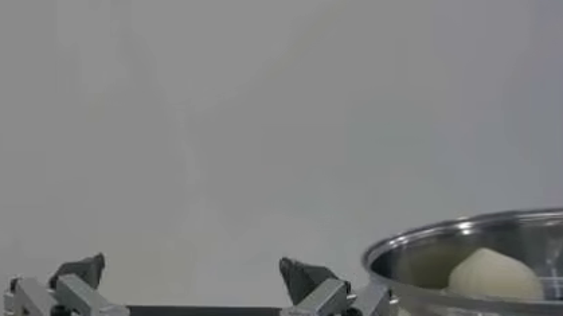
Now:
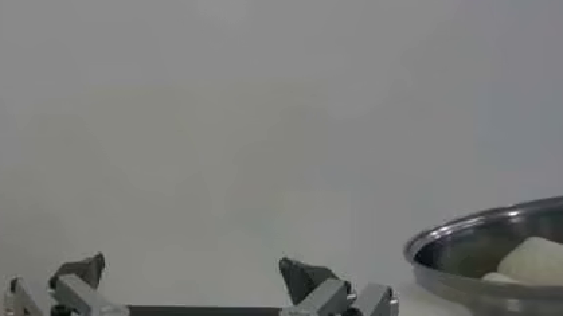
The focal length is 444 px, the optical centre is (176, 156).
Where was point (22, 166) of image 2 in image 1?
[6, 159]
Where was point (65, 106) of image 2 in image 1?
[50, 103]
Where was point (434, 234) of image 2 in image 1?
[392, 243]
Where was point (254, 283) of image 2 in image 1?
[227, 281]
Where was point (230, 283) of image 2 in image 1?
[204, 280]
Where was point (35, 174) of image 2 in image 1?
[19, 168]
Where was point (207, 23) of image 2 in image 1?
[192, 28]
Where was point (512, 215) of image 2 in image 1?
[464, 227]
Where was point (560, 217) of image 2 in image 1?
[507, 230]
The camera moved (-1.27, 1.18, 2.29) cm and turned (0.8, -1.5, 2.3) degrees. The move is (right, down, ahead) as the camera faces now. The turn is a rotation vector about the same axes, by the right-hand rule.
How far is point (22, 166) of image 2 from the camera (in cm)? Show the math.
Same point in image 1: (6, 159)
Lens distortion: small
Without the rotation = (6, 159) rotated by (-0.8, 1.5, -2.3) degrees = (20, 172)
Disparity in y = 172 - 166 = 6 px, too small to triangulate
Depth: about 73.7 cm
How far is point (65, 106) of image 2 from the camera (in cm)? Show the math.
Same point in image 1: (50, 103)
Lens distortion: small
Without the rotation = (50, 103) rotated by (-0.8, 1.5, -2.3) degrees = (61, 114)
Disparity in y = 114 - 106 = 8 px, too small to triangulate
Depth: about 72.6 cm
